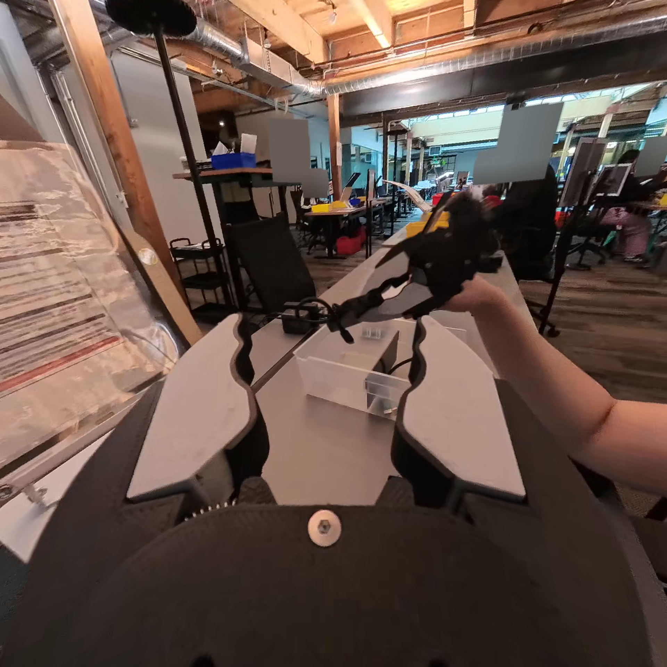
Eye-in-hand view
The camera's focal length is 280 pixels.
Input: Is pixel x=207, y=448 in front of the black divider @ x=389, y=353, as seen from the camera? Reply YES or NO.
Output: YES
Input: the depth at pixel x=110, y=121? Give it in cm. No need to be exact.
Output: 222 centimeters
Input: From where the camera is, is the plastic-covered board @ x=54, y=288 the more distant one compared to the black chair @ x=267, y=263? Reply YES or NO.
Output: NO
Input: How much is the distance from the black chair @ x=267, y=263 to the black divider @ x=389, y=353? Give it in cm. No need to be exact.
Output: 72 centimeters
